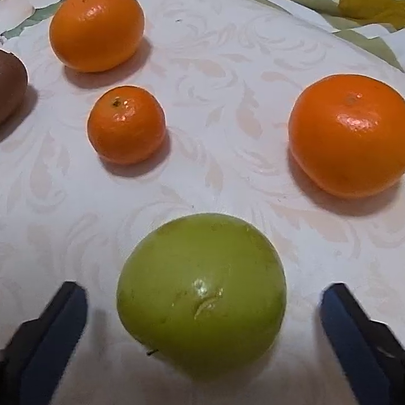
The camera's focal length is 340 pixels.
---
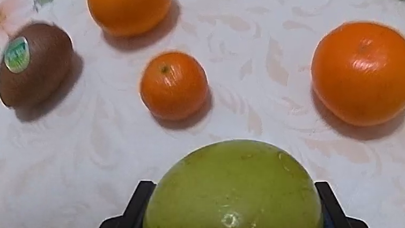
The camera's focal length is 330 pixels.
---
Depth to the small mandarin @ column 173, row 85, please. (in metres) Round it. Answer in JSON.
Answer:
{"estimate_m": 0.17}
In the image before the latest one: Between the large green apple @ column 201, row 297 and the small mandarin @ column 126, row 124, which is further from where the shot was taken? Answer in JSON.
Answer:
{"estimate": "small mandarin"}
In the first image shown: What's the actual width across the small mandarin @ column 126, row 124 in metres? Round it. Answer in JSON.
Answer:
{"estimate_m": 0.04}
